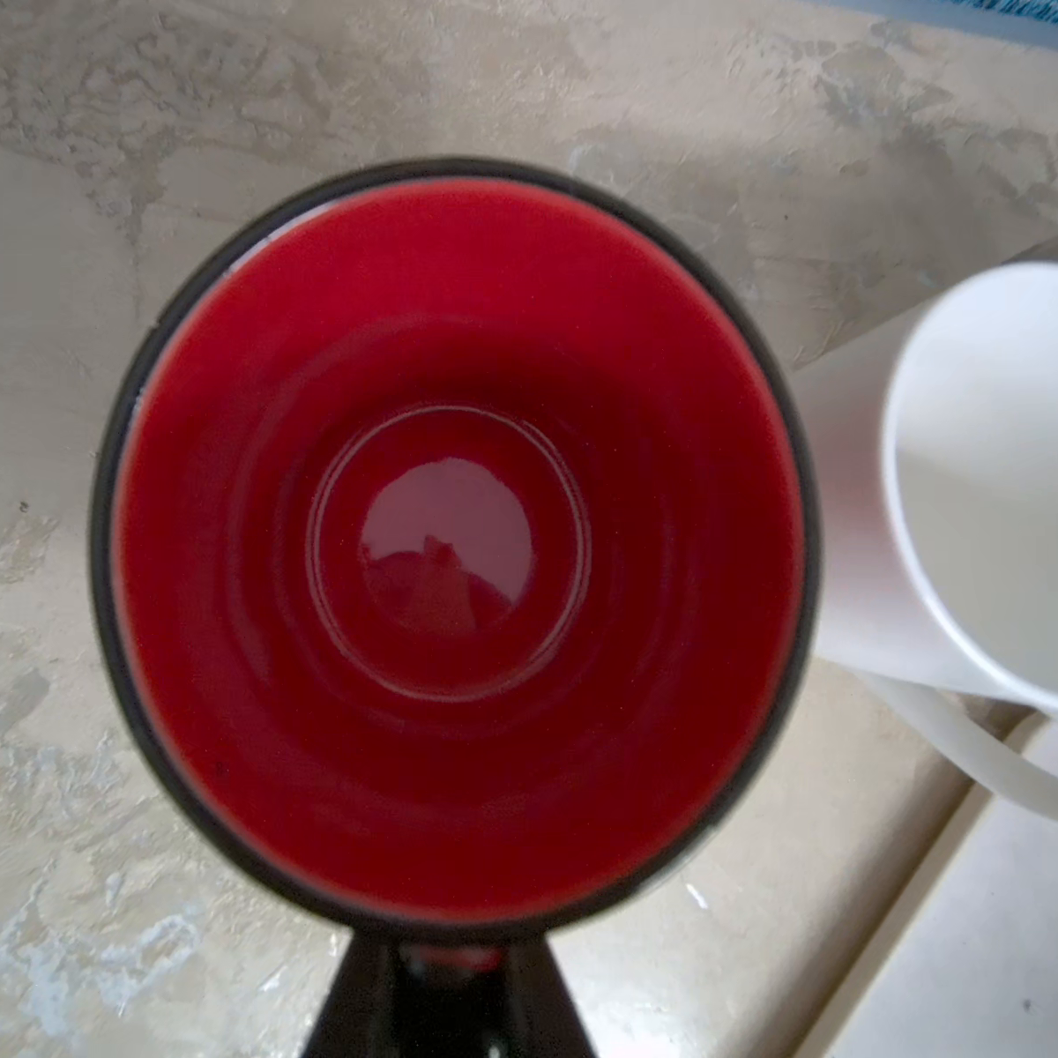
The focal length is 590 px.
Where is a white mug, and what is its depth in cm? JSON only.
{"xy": [1021, 431], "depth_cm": 14.6}
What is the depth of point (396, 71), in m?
0.220
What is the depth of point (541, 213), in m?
0.078
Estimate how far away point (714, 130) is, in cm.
23.4
